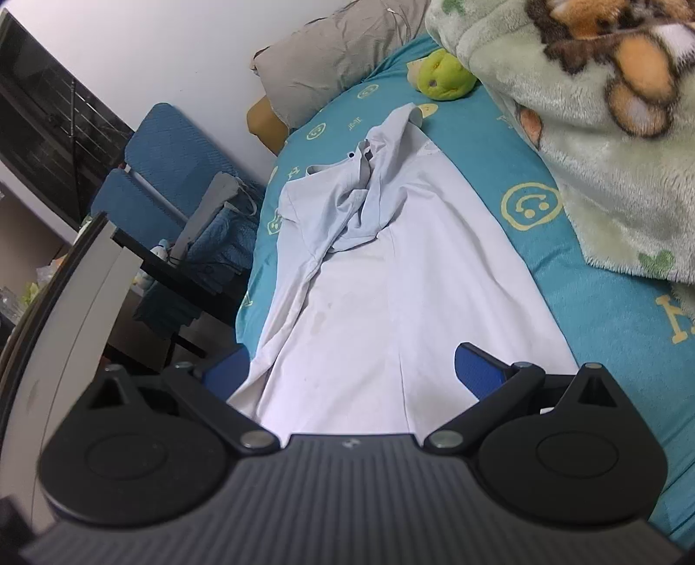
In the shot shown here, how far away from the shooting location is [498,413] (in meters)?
0.064

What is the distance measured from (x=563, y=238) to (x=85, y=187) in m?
2.067

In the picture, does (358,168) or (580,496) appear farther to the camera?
(358,168)

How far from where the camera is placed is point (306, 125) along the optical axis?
1.004m

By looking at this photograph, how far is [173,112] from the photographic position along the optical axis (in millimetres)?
1099

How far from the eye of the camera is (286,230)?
572 mm

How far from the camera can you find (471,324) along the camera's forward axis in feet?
0.831

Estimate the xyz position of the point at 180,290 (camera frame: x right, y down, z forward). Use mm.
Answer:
(-525, 61, 882)

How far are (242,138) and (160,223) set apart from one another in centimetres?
59.2

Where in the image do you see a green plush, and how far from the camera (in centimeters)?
[443, 74], 51.0 centimeters

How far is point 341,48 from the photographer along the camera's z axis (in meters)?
0.867

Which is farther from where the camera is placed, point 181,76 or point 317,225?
point 181,76

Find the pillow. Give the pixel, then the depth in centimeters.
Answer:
(343, 57), 88.0 centimeters

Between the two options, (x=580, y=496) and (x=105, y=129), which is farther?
(x=105, y=129)

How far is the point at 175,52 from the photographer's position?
93.9cm

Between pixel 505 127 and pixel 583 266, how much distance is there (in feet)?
0.922

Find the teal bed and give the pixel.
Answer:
(608, 313)

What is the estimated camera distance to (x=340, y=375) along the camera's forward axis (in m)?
0.307

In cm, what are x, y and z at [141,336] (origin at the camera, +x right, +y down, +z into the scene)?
(-117.3, 36.6, 149.4)

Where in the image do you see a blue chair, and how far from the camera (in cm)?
[170, 174], 124.3 cm

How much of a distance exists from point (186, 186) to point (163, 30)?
2.403 feet
